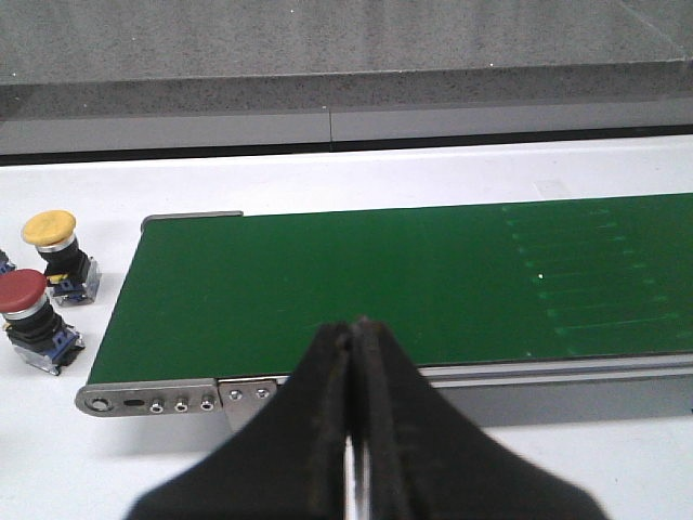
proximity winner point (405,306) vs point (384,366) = Point (384,366).
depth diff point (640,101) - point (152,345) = 10.3 inches.
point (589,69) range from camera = 21.8 inches.
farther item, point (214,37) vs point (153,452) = Point (214,37).
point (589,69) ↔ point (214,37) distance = 16.3 inches.
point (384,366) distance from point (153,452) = 12.2 inches.
